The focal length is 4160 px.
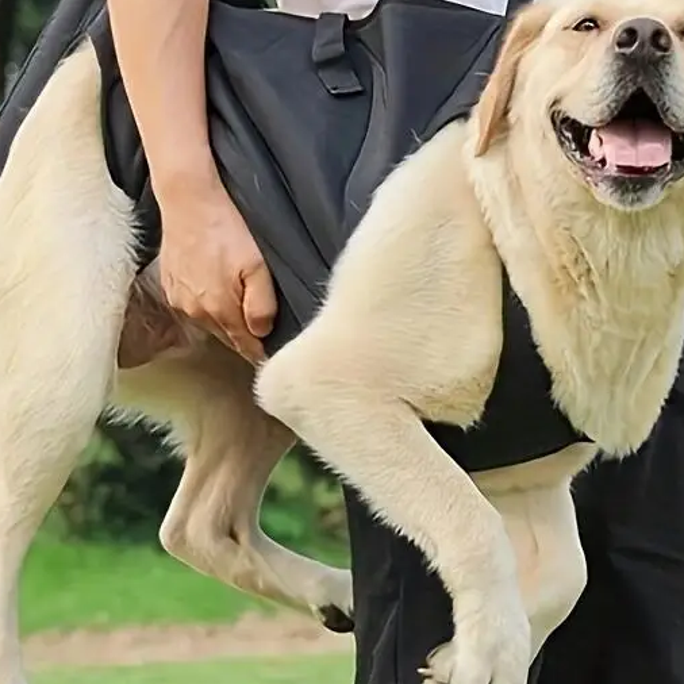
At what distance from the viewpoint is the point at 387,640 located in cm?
465

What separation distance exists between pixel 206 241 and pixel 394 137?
10.1 inches

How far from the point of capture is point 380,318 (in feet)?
14.2

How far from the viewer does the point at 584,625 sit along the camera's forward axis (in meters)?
5.15

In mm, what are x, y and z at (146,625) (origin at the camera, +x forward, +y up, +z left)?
(14500, -988, 682)

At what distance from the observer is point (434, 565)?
4396mm

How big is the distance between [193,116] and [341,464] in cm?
43

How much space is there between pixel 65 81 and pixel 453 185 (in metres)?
0.87

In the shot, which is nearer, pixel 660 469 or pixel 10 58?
pixel 660 469

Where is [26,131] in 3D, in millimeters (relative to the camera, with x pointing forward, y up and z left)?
(5151, 261, 392)

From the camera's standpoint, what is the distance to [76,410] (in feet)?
16.6

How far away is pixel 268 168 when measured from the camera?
4.54 metres

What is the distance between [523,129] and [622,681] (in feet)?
3.36

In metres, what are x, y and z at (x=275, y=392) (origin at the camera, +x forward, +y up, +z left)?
(4.45, -0.05, 0.07)

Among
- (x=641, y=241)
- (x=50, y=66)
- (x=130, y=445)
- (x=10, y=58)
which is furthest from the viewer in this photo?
(x=10, y=58)

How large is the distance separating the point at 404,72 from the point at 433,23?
0.06m

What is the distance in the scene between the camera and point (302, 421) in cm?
443

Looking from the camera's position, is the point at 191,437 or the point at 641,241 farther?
the point at 191,437

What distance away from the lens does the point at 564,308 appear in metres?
4.33

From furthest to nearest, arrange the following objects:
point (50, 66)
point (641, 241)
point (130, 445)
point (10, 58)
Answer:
point (10, 58) > point (130, 445) > point (50, 66) > point (641, 241)

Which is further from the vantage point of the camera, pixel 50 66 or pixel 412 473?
pixel 50 66

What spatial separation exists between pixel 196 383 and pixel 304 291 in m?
1.07

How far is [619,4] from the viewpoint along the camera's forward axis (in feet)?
14.1
